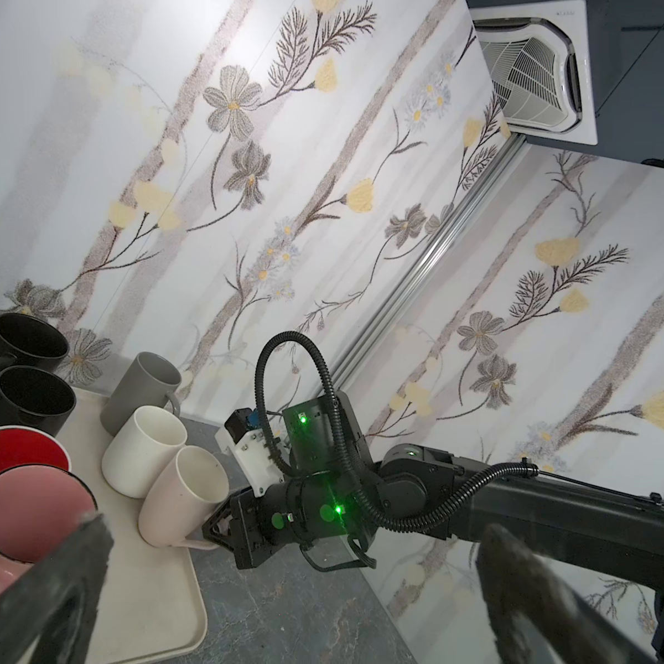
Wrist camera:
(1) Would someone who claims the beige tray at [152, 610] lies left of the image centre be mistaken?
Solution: no
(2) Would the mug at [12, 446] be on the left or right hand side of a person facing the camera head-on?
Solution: right
